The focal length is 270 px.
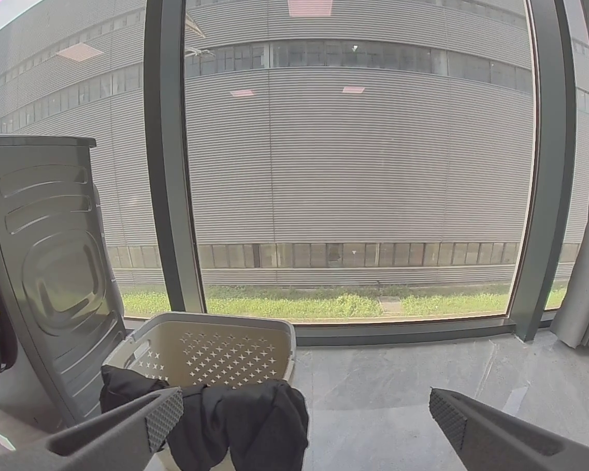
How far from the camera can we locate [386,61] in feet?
2.762

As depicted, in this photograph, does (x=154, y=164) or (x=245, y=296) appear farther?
(x=245, y=296)

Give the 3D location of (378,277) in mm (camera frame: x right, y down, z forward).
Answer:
(336, 166, 1041)

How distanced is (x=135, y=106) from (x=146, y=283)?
0.725 m

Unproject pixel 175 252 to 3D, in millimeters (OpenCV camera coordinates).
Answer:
(-415, 54, 894)

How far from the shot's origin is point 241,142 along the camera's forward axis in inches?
36.88

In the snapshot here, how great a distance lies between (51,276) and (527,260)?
5.543 ft

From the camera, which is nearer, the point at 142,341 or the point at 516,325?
the point at 142,341

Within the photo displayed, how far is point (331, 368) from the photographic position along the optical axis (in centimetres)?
90.9

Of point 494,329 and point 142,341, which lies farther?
point 494,329

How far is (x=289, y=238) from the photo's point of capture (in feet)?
3.335

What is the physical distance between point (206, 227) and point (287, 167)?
0.384 m

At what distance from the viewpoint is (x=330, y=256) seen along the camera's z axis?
1.028m

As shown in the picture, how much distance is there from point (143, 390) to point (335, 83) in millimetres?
1021

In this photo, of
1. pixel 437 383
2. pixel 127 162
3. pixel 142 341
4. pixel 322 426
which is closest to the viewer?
pixel 142 341

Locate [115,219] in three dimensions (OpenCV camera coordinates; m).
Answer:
(-0.751, -0.079, 1.011)

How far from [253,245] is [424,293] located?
735 millimetres

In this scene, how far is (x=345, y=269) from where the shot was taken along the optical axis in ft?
3.407

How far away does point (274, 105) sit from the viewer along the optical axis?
90.1cm

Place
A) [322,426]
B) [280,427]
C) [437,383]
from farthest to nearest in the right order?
1. [437,383]
2. [322,426]
3. [280,427]

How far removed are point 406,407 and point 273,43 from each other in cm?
128.6

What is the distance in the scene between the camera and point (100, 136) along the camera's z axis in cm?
93.1

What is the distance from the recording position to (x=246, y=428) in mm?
358
